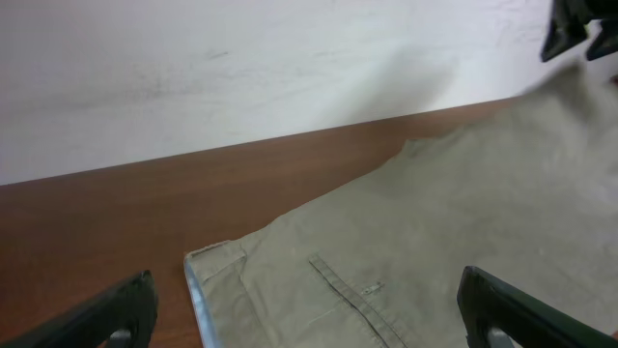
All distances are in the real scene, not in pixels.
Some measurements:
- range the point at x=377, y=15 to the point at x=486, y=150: 11.6 inches
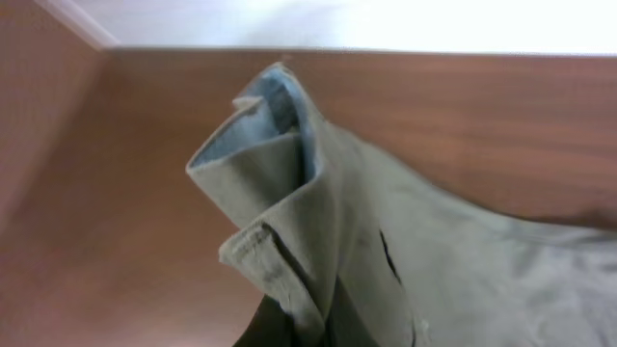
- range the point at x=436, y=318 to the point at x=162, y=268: 13.3 inches
